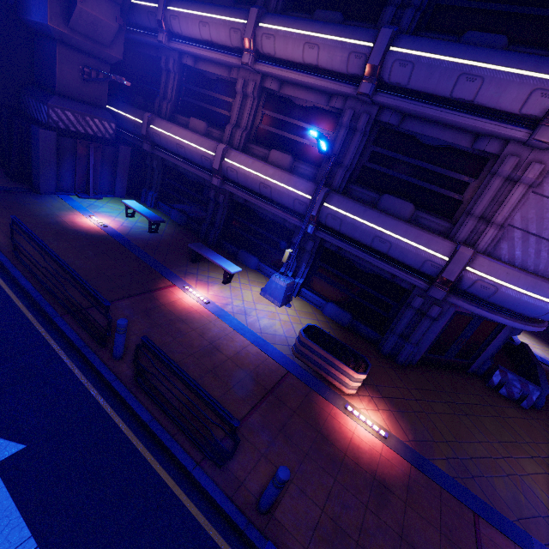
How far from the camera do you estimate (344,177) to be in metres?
10.0

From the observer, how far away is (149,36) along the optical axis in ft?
42.3

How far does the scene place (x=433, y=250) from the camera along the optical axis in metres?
8.34

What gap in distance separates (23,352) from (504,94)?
12881mm

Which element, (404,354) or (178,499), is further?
(404,354)

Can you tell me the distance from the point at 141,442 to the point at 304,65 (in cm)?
1198

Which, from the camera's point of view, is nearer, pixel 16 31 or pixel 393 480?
pixel 393 480

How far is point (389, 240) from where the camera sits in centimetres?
888

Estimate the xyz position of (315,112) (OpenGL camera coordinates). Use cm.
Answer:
(157, 624, -1059)

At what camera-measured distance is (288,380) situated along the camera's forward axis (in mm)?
7578

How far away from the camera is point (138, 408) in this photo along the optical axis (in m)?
5.50

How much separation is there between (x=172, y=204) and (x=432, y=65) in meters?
13.1

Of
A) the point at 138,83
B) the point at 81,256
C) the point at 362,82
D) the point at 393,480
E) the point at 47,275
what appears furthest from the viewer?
the point at 138,83

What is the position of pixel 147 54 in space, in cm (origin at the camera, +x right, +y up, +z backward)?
(-664, 1147, -1430)

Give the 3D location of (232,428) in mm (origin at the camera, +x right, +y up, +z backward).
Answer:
(-697, -2581, -4602)

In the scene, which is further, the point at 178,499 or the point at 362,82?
the point at 362,82

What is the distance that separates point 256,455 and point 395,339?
6819 millimetres

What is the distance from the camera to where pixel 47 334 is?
6.50 meters

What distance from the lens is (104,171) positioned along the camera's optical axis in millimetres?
14336

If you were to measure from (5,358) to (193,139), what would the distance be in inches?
413

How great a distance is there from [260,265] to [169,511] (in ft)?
31.6

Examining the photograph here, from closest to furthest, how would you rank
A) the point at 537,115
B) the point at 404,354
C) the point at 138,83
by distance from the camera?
1. the point at 537,115
2. the point at 404,354
3. the point at 138,83

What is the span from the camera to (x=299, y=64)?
9.74m
